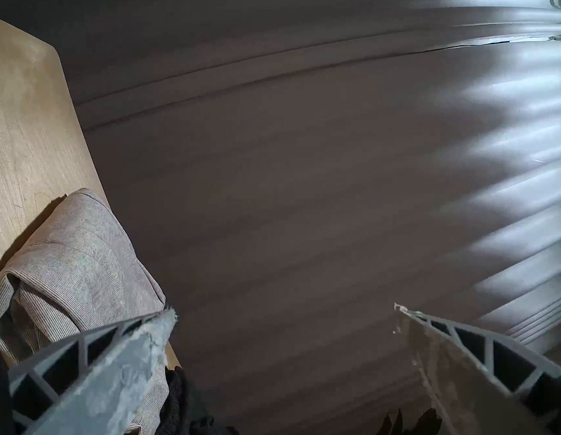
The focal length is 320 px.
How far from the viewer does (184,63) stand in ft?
3.09

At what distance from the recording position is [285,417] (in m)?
1.34

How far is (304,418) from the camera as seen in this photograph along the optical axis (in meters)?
1.36

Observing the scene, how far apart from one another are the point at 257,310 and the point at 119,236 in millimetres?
883

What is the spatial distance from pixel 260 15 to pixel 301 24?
0.14 m

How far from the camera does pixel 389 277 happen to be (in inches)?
50.46

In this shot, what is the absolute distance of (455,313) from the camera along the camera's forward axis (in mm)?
1427

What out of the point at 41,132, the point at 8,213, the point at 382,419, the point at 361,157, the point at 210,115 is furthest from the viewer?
the point at 382,419

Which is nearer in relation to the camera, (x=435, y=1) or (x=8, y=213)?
(x=8, y=213)

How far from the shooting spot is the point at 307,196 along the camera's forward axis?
1139mm

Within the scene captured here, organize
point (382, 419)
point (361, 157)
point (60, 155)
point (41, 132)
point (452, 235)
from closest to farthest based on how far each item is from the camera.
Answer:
1. point (41, 132)
2. point (60, 155)
3. point (361, 157)
4. point (452, 235)
5. point (382, 419)

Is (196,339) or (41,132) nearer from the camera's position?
(41,132)

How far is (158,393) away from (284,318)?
94.5 centimetres

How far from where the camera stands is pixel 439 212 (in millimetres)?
1286

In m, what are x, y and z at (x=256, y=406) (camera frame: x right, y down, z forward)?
(-0.106, 0.810, 1.290)

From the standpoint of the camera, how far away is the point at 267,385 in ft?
4.18

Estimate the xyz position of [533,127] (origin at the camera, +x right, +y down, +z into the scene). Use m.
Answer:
(1.182, -0.431, 1.315)

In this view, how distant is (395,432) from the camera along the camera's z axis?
131.4cm

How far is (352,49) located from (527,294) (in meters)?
1.58

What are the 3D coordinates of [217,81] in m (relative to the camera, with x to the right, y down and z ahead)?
(-0.197, -0.424, 0.978)

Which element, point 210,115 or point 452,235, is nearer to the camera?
point 210,115

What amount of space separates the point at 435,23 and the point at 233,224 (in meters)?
1.04

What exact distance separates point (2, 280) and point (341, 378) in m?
1.42
